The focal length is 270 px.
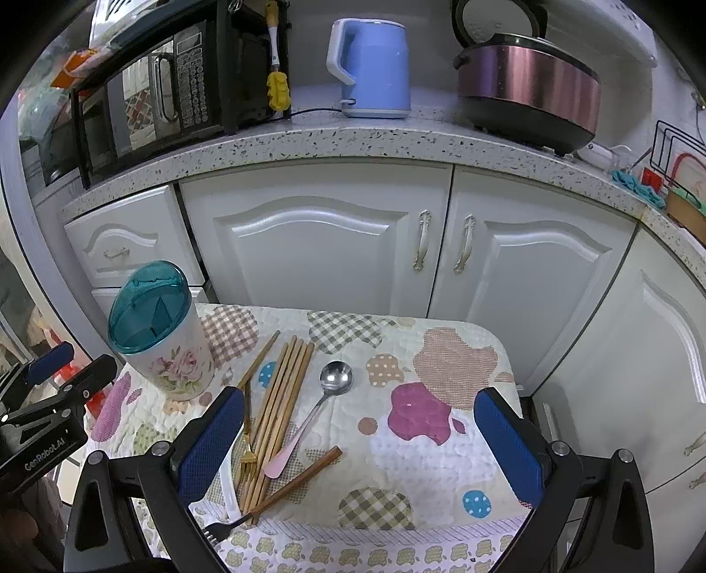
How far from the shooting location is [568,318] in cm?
50.0

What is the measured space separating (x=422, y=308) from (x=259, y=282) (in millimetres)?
317

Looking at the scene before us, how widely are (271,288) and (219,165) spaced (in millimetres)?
253

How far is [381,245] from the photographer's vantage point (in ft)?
1.39

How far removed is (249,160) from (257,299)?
28.4 centimetres

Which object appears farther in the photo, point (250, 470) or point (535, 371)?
point (535, 371)

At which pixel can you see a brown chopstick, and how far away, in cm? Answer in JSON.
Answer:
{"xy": [305, 478], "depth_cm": 23.1}

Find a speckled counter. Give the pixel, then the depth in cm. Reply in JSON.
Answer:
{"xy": [353, 141], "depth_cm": 29.4}

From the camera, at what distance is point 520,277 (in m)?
0.44

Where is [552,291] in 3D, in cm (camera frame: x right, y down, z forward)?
(40.2, -4.4, 45.3)

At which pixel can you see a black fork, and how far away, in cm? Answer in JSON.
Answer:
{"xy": [220, 526], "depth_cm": 18.2}

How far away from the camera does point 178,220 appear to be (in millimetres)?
383

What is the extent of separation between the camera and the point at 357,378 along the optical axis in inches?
12.84

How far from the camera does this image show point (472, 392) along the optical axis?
30.5 cm

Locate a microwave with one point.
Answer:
(149,97)

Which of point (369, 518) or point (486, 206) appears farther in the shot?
point (486, 206)

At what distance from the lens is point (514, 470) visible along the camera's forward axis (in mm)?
66

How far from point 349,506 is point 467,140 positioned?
43.7 centimetres

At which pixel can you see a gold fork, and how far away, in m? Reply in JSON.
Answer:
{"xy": [247, 445], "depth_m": 0.253}

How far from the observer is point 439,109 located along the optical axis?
1.919ft

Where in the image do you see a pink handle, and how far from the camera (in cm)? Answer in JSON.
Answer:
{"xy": [282, 459], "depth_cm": 24.5}

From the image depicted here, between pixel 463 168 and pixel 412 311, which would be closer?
pixel 463 168

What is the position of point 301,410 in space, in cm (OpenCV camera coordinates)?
(-6.3, 11.2, 29.3)
